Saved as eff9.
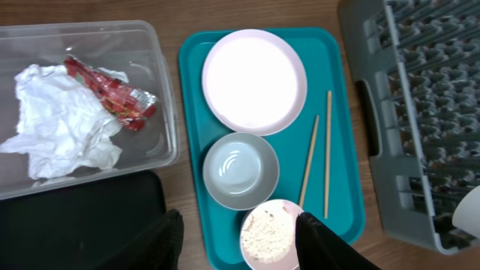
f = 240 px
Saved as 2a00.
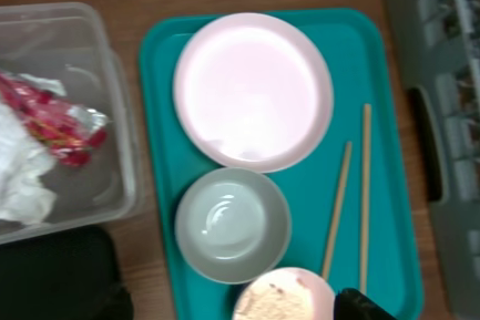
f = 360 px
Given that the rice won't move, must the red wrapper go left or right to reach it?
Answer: right
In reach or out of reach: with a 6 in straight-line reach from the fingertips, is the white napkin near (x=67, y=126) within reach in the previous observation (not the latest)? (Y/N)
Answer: N
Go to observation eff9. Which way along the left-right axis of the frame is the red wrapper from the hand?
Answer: left
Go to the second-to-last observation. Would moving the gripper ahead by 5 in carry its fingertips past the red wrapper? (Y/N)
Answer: N
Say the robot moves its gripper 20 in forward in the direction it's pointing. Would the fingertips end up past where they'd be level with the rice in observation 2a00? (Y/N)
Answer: Y
